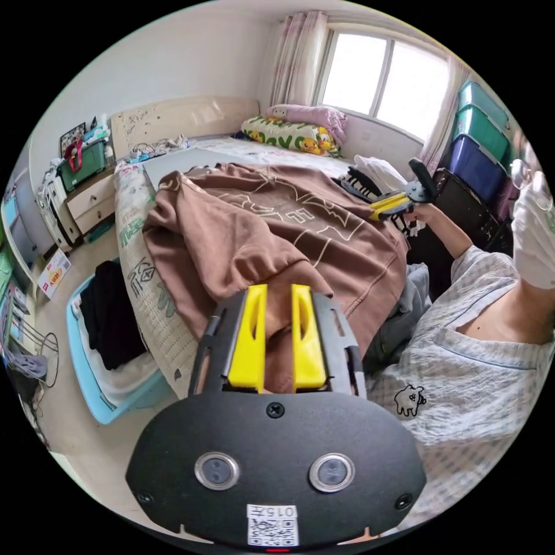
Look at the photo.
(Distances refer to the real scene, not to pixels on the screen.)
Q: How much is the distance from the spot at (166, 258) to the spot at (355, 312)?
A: Somewhere around 33.3 cm.
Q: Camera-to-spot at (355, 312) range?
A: Somewhere near 23.5 cm.
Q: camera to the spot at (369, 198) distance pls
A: Close to 59.7 cm.
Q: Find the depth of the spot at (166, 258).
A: 25.0 cm from the camera.
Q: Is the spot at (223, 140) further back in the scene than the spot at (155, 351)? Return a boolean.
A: True
